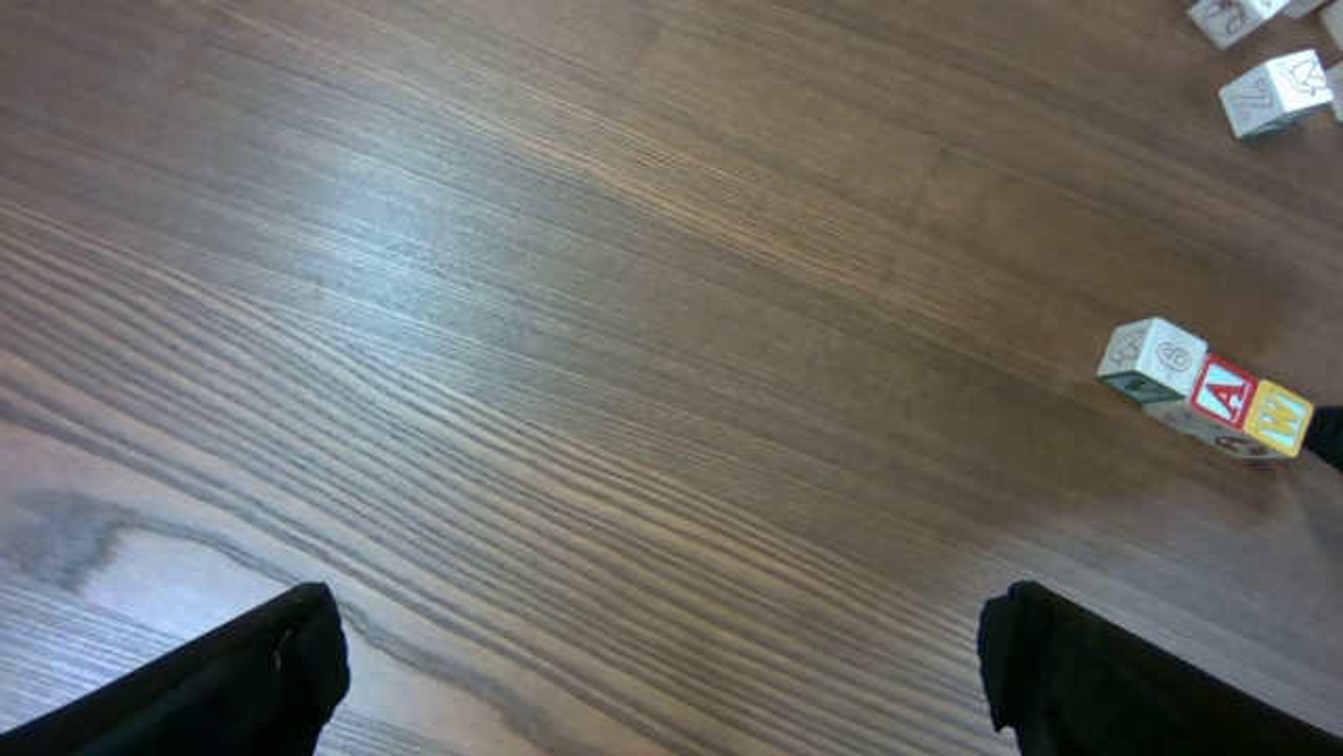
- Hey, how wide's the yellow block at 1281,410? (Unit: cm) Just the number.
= 2.9
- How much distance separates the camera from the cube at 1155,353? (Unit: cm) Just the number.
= 32.7
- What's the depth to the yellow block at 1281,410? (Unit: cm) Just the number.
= 32.8
